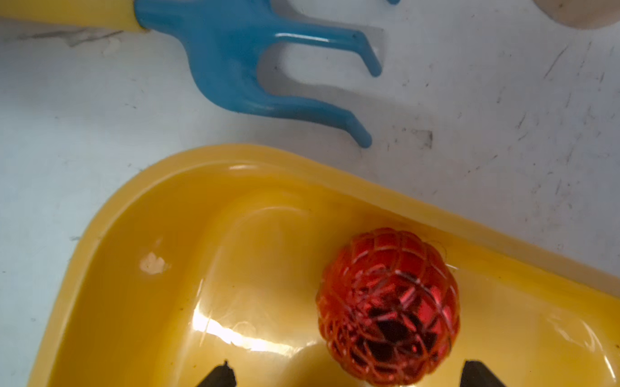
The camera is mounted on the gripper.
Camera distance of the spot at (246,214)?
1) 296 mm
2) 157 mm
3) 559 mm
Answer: 2) 157 mm
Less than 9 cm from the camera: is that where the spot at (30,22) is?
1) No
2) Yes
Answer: 1) No
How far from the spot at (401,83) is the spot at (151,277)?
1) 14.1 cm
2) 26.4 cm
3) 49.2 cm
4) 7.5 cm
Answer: 1) 14.1 cm
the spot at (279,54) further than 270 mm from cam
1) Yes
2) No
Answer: 2) No
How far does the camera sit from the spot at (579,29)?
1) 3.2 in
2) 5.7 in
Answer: 2) 5.7 in
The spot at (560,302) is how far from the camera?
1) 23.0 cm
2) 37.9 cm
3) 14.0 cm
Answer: 3) 14.0 cm
